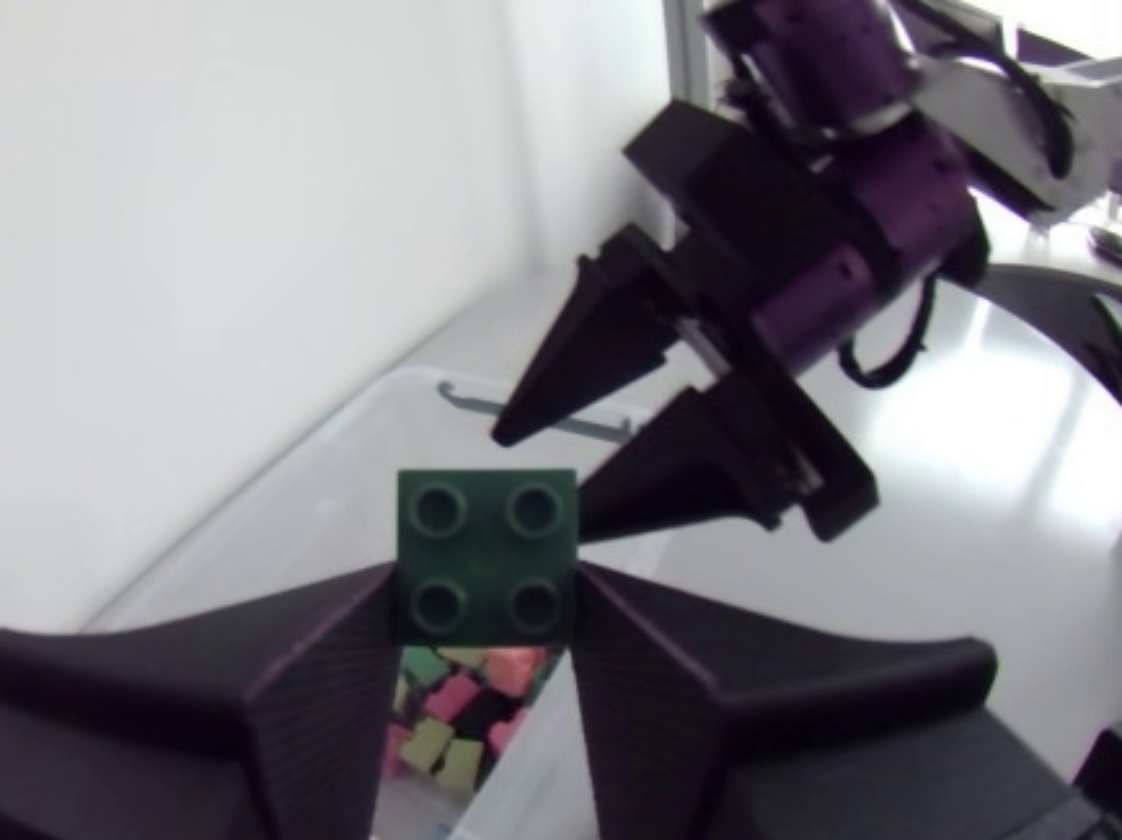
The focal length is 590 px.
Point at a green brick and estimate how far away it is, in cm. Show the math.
Position in the image: (489, 518)
Opposite edges: (399, 559), (575, 559)
Span in the image = 575 - 399 = 176 px
True span ≈ 3.0 cm
Distance from the camera = focal length · true span / span in the image = 590 · 3.0 / 176 = 10.1 cm
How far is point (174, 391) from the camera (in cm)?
49.6
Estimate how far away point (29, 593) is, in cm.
39.3
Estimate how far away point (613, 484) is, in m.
0.175
